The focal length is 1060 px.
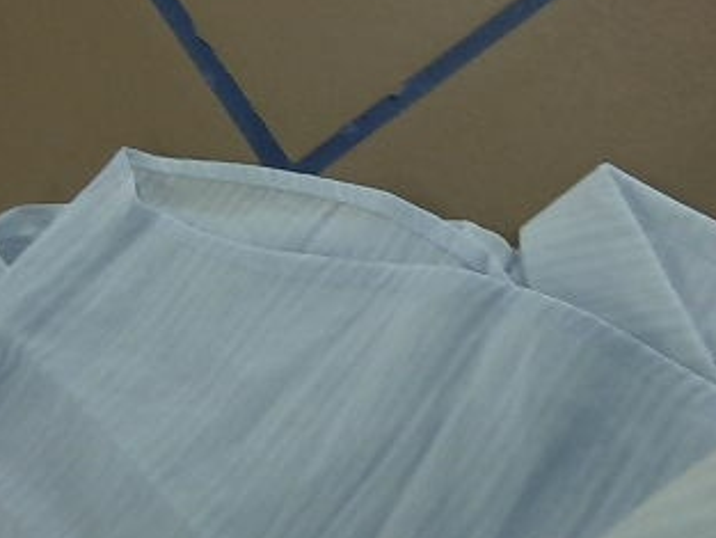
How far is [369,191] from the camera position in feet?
1.262

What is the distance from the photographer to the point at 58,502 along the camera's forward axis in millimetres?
387

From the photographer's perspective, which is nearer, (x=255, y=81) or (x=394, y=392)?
(x=394, y=392)

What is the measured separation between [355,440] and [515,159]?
0.375 feet

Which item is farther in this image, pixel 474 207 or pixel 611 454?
pixel 474 207

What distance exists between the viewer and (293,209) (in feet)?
1.279

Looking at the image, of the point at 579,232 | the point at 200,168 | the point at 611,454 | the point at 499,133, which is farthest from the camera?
the point at 200,168

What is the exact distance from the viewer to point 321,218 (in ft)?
1.263

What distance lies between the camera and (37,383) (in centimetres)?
40.3

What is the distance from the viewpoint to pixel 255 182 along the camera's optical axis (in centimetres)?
40.1

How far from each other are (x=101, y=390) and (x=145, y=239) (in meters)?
0.059

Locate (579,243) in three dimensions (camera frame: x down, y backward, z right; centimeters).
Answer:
(-0.9, -35.8, 7.5)

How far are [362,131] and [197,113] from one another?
73 millimetres

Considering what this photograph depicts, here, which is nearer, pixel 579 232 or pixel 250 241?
pixel 579 232

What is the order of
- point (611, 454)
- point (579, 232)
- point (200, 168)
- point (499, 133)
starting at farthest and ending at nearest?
point (200, 168) > point (499, 133) > point (579, 232) > point (611, 454)

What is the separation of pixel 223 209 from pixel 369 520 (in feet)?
0.423

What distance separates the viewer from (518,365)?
1.154 feet

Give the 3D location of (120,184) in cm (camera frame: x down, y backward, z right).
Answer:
(-3.4, -42.1, -9.5)

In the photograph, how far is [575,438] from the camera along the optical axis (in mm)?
340

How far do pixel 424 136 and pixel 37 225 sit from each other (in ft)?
0.536

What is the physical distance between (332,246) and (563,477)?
113 millimetres

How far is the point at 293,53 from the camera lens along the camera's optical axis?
1.384 ft

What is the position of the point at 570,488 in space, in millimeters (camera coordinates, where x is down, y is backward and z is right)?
(69, -335, 67)
